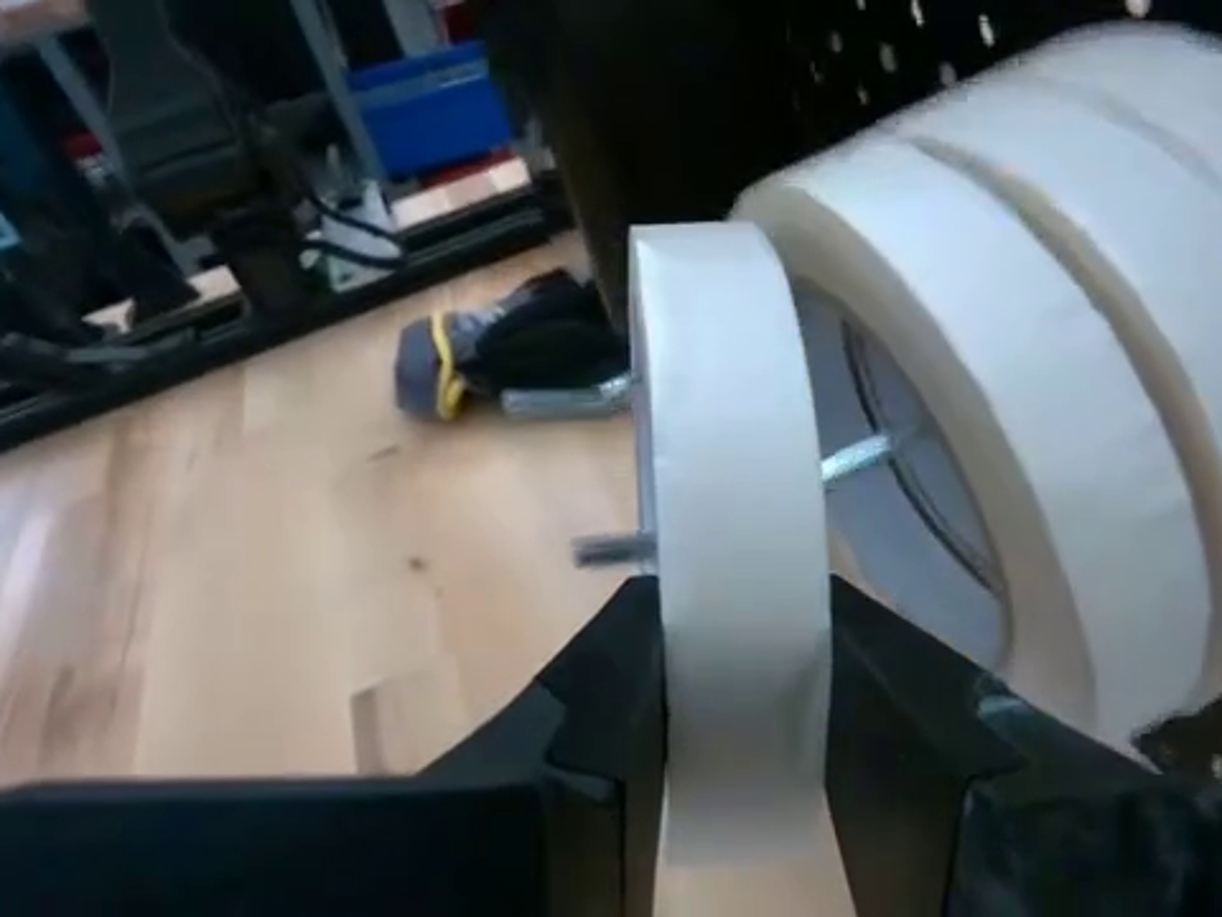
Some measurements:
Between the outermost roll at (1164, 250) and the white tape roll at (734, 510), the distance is 6.4 centimeters.
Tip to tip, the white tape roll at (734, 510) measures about 8.2 centimeters.
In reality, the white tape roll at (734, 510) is 1.8 centimeters wide.
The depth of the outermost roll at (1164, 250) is 10.0 centimeters.
